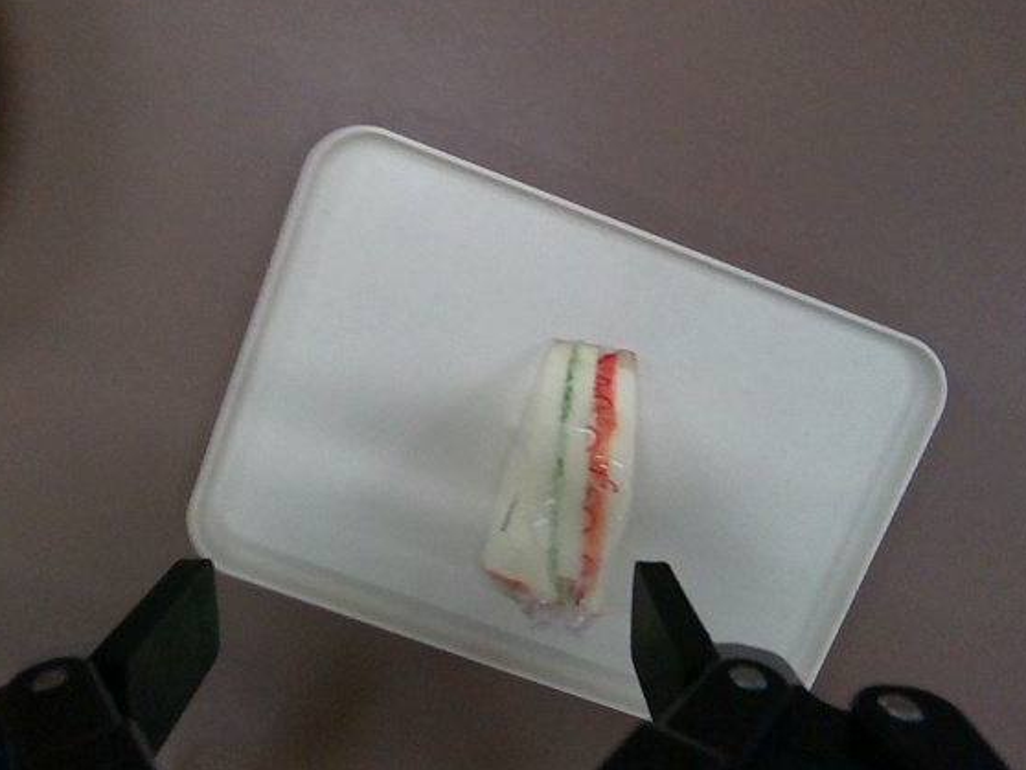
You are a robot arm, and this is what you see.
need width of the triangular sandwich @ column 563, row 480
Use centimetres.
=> approximately 6.9cm
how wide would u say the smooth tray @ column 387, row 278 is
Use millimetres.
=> approximately 266mm
